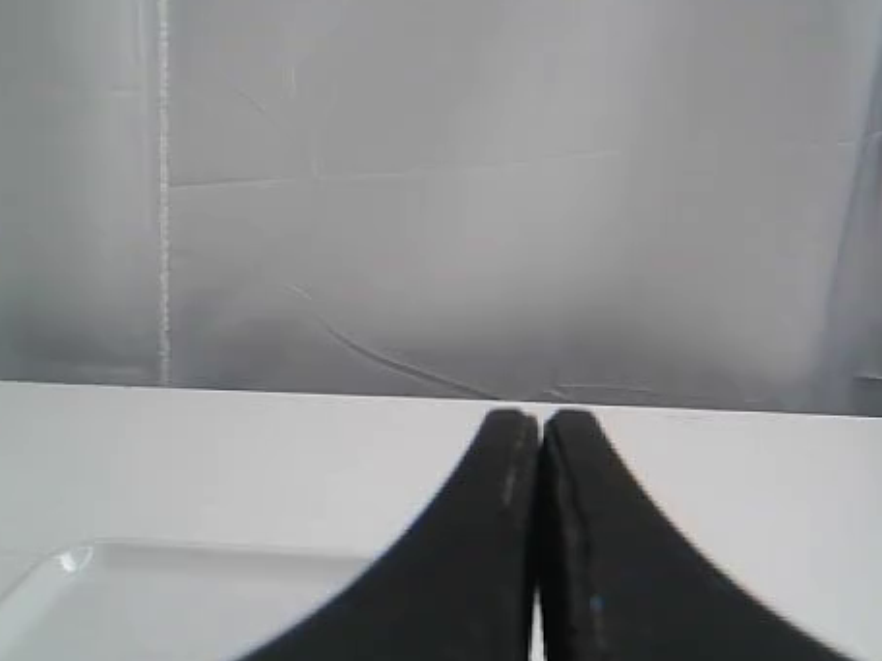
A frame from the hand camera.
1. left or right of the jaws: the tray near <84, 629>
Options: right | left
left
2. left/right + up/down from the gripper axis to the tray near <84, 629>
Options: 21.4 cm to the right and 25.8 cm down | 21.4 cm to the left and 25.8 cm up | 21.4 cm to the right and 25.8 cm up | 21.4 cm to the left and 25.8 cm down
21.4 cm to the left and 25.8 cm down
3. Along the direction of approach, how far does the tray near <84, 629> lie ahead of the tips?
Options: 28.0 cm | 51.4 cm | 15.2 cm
28.0 cm
